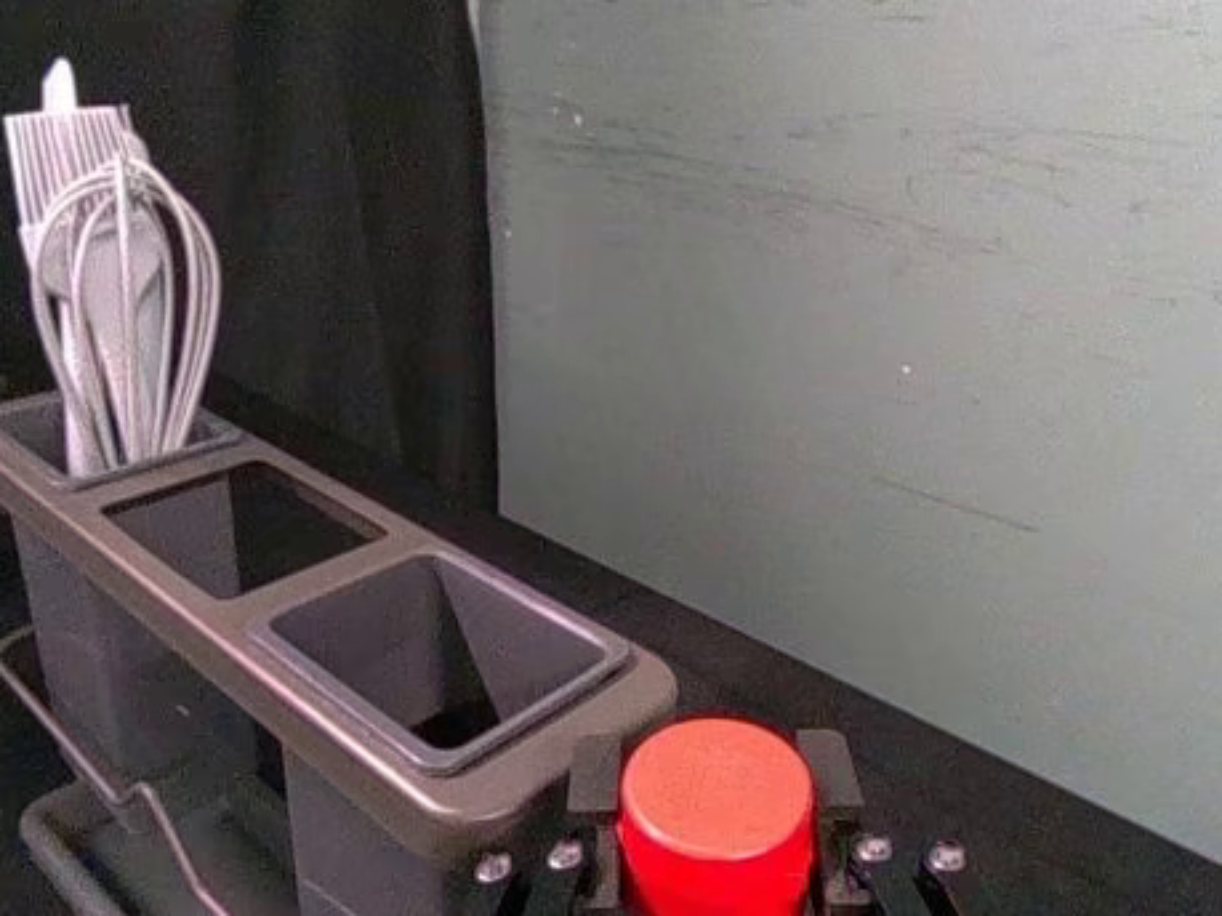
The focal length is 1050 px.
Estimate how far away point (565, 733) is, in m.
0.190
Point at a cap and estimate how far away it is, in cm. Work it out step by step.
Position in the image: (712, 824)
Opposite edges: (621, 844), (813, 844)
Apparent span = 813 - 621 = 192 px
Real span ≈ 2.5 cm
Depth = focal length · real span / apparent span = 1050 · 2.5 / 192 = 13.7 cm
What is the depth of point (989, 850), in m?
0.379
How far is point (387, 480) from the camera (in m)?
0.660
